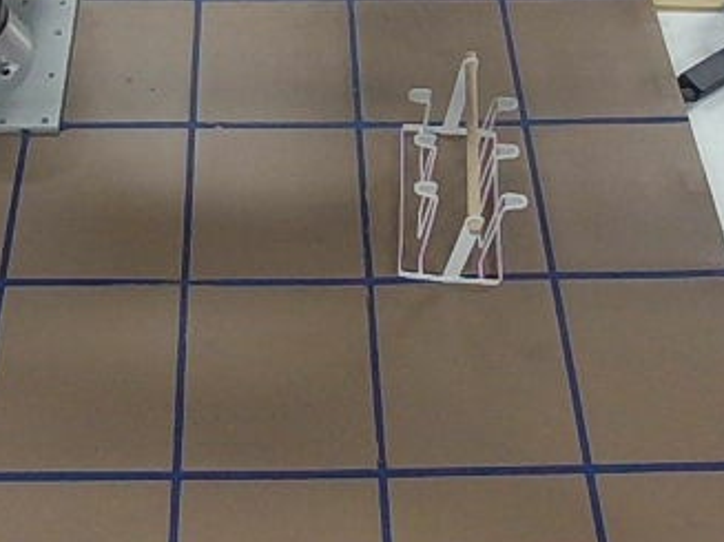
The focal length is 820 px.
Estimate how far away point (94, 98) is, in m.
1.211
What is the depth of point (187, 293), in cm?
105.4
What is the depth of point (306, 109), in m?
1.196
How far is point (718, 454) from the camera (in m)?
0.952
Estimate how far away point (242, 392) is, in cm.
99.4
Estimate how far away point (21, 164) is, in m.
1.152
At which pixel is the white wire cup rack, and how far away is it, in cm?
(446, 213), 110.3 cm
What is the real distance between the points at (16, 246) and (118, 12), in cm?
41.4
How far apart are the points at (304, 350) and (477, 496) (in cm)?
25.8
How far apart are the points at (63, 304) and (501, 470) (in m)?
0.572
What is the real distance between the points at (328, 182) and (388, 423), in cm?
33.2
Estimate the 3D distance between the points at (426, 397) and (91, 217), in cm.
49.5
